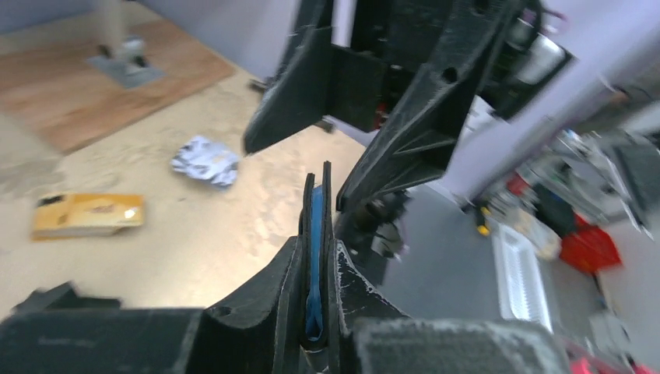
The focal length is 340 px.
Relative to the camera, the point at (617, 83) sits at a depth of 63 cm.
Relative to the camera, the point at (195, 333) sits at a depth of 3 cm.
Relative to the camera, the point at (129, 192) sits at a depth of 53 cm.
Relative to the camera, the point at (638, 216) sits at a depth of 55 cm.
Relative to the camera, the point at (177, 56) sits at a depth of 76 cm.
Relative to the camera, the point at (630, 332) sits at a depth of 226 cm.
